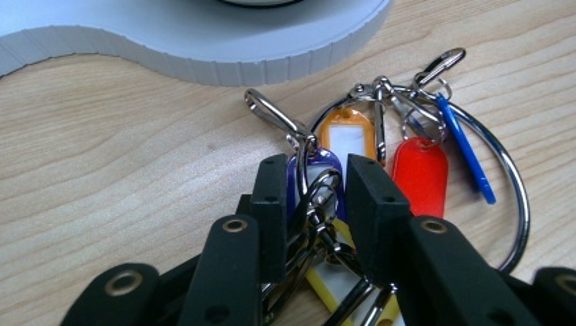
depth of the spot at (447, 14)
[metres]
approx. 0.152 metres
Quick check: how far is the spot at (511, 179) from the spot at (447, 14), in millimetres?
approx. 91 millimetres
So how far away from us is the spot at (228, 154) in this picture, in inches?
approx. 4.7 inches
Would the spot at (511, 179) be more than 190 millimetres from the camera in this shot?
no
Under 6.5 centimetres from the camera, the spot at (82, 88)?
no
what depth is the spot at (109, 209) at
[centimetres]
approx. 11.0 centimetres
